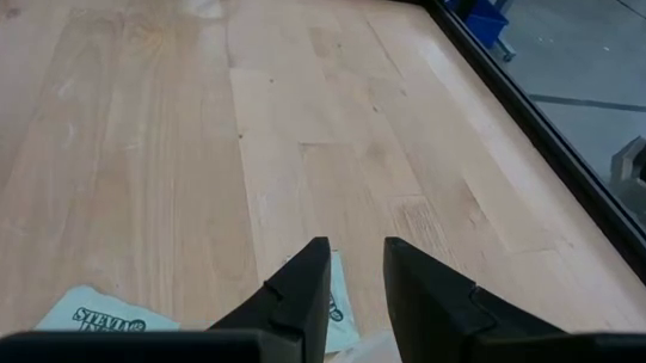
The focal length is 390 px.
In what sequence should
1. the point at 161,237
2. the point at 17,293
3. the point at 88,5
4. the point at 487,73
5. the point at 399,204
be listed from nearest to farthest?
the point at 17,293
the point at 161,237
the point at 399,204
the point at 88,5
the point at 487,73

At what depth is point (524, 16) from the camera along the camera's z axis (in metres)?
3.502

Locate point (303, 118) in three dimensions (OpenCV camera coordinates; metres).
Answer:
(-0.017, -0.055, 0.339)

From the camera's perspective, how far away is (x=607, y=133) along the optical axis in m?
2.365

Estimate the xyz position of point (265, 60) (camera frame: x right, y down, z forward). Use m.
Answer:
(-0.058, -0.121, 0.387)

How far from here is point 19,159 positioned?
0.239m

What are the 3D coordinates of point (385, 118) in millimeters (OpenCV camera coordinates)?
(59, -60, 371)

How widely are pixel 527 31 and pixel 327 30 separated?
343.2cm

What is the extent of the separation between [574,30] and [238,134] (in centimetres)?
429.9

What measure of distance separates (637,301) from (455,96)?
25.4 cm

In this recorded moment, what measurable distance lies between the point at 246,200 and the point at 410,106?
0.214 meters

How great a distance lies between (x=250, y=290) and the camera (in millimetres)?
221

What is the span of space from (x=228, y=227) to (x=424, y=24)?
455mm

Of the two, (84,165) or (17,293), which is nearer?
(17,293)

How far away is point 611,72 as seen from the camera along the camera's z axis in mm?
3089

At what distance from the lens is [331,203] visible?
28.2cm

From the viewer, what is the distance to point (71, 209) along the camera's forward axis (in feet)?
0.740

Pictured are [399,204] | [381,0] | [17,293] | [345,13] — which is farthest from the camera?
[381,0]

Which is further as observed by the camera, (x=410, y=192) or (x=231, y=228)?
(x=410, y=192)

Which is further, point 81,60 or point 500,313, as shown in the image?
point 81,60

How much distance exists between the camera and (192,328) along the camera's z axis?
0.668 ft

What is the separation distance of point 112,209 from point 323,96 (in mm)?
212

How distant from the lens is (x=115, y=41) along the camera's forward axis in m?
0.346
